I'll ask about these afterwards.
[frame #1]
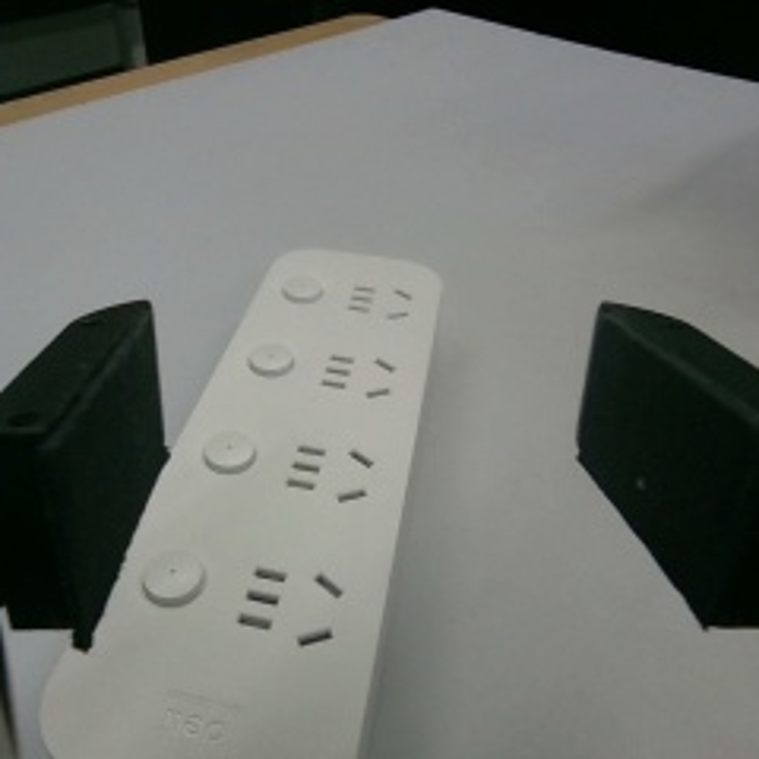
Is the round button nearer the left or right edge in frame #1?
Left.
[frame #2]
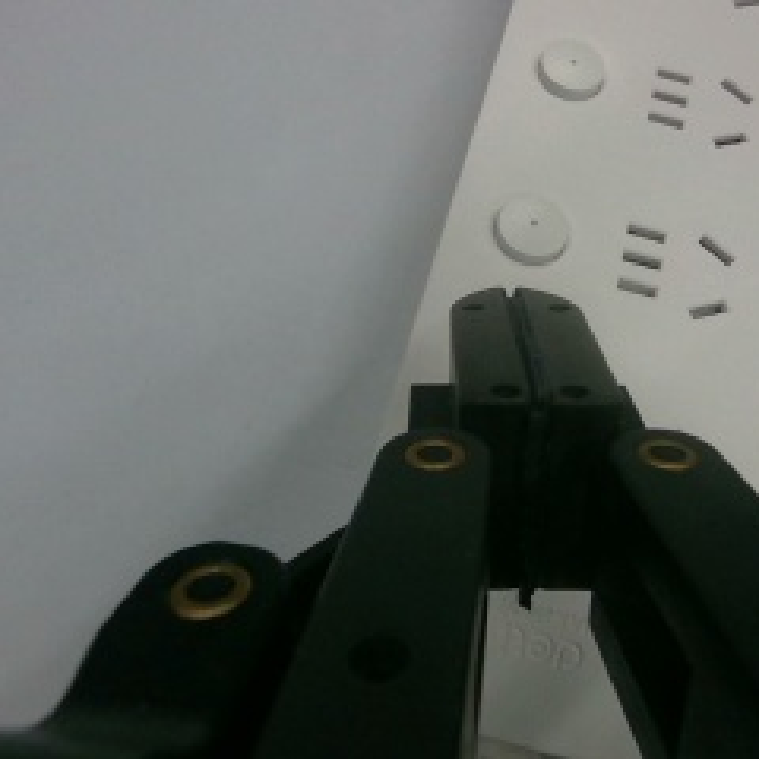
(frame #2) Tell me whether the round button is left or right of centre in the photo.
Right.
